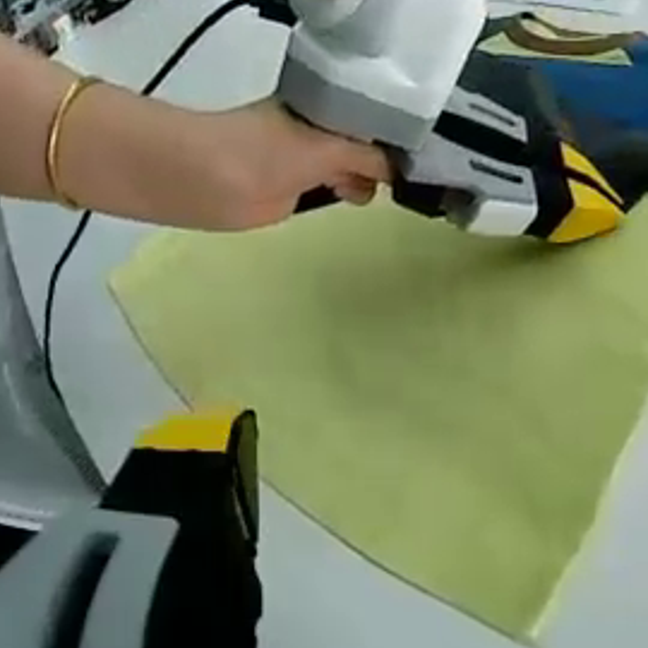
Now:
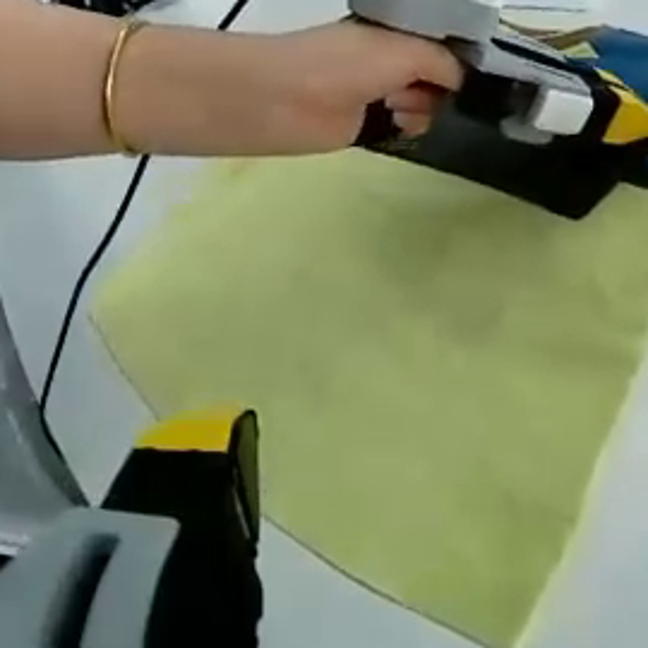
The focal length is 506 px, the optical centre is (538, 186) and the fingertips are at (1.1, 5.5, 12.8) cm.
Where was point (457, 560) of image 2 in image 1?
[475, 550]
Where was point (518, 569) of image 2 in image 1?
[534, 561]
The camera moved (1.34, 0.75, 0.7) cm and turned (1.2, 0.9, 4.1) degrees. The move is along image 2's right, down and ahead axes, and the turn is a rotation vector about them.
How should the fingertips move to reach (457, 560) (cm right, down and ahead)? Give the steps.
In image 1: (475, 550)
Lens distortion: too large to triangulate
Depth ≈ 14.4 cm
Right of the camera ≈ -2.9 cm
Down from the camera ≈ 13.4 cm
From the fingertips = (right, down, depth) − fingertips = (-2.9, 13.4, 14.4) − (1.1, 5.5, 12.8) = (-4.0, 7.9, 1.6) cm
Is that point where the fingertips would close? no
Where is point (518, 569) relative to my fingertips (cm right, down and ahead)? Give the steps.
In image 1: (534, 561)
Lens distortion: too large to triangulate
Depth ≈ 14.0 cm
Right of the camera ≈ -0.7 cm
Down from the camera ≈ 13.4 cm
From the fingertips = (right, down, depth) − fingertips = (-0.7, 13.4, 14.0) − (1.1, 5.5, 12.8) = (-1.8, 7.9, 1.2) cm
Is that point where the fingertips would close? no
